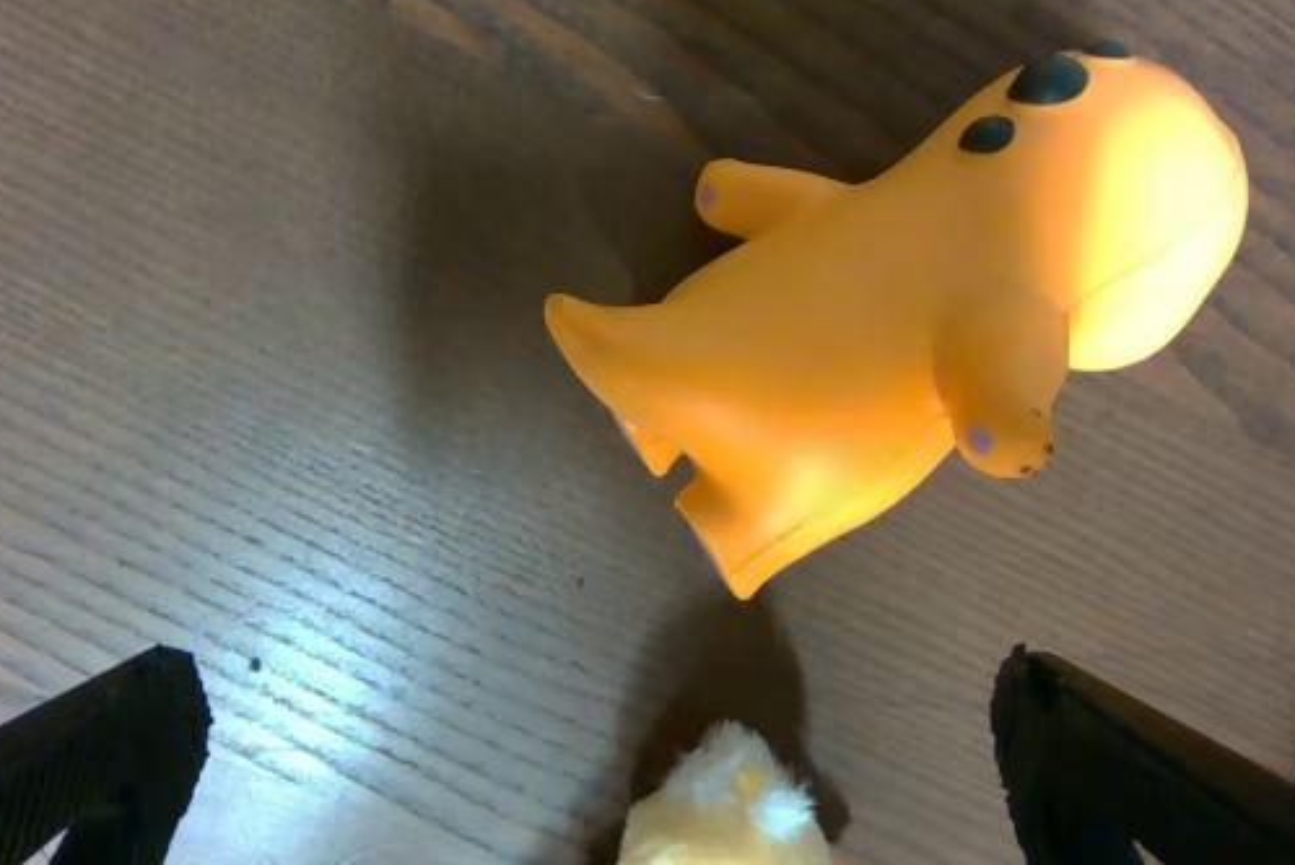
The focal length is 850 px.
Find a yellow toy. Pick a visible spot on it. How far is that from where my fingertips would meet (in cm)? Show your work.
Where the fingertips would meet: at (582, 696), depth ≈ 9.5 cm
Yellow toy: at (870, 344), depth ≈ 15.3 cm
Forward = object depth - fingertip depth = 15.3 - 9.5 = 5.8 cm
Right of the fingertips ≈ 5.2 cm
Down from the fingertips ≈ -4.3 cm
Total distance = √(forward² + right² + down²) = √(5.8² + 5.2² + (-4.3)²) = 8.9 cm
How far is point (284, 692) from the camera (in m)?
0.20
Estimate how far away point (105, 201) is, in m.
0.19
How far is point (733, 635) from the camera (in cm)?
21.7
